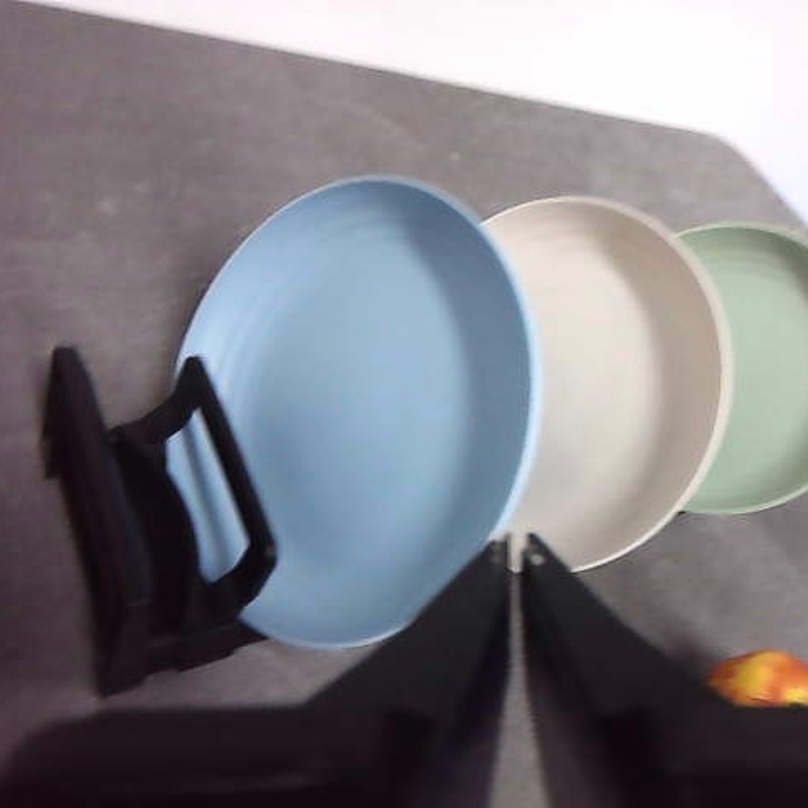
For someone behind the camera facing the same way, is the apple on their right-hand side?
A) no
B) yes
B)
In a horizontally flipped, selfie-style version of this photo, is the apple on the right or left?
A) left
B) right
A)
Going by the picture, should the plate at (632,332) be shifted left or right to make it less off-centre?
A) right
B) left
B)
